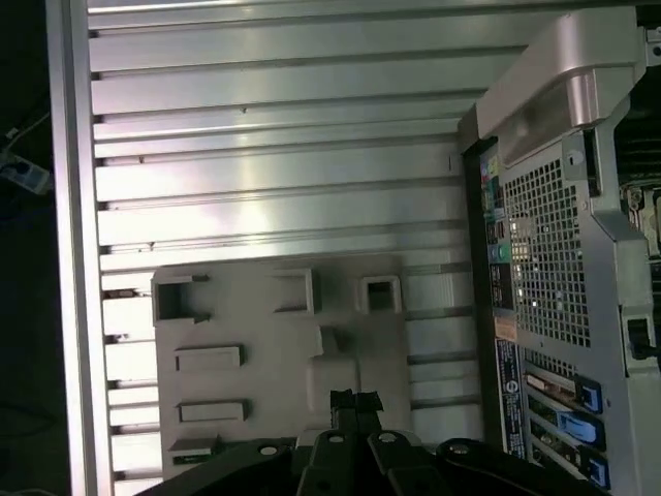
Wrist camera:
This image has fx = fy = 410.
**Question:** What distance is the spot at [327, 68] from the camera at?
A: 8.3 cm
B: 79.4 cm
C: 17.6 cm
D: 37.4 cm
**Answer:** D: 37.4 cm

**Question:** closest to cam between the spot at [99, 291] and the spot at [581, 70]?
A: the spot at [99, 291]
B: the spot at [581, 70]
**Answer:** B: the spot at [581, 70]

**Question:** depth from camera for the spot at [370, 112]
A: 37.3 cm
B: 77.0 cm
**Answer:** A: 37.3 cm

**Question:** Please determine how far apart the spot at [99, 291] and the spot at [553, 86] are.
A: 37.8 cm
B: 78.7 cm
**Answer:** A: 37.8 cm

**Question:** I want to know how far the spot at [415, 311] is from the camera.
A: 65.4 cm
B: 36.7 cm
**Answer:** B: 36.7 cm

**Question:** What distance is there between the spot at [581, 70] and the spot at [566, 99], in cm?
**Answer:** 1.5 cm.

